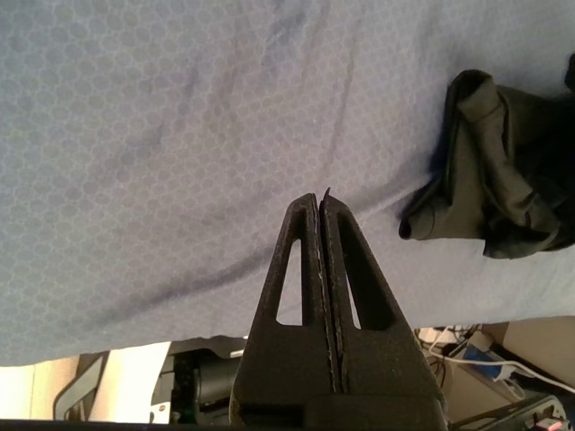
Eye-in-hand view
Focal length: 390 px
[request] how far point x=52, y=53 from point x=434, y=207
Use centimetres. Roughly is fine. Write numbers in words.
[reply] twenty-seven centimetres
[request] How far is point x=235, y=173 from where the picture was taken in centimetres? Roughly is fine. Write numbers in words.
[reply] twenty-three centimetres
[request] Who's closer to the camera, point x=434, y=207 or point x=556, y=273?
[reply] point x=434, y=207
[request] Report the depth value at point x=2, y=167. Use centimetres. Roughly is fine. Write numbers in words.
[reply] eighteen centimetres
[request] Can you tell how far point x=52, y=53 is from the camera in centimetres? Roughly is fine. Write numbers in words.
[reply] seventeen centimetres
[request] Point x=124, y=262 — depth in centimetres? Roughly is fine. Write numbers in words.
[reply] twenty-two centimetres
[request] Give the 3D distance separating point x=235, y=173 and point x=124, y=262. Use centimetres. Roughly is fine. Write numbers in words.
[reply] eight centimetres
